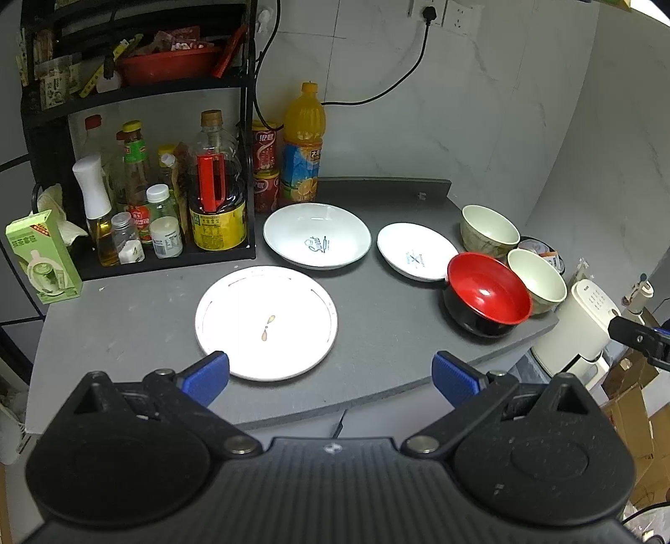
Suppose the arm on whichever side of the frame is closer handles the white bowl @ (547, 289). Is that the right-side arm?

Yes.

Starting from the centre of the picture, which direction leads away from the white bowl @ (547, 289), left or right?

Left.

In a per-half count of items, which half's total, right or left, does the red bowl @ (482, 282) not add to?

Left.

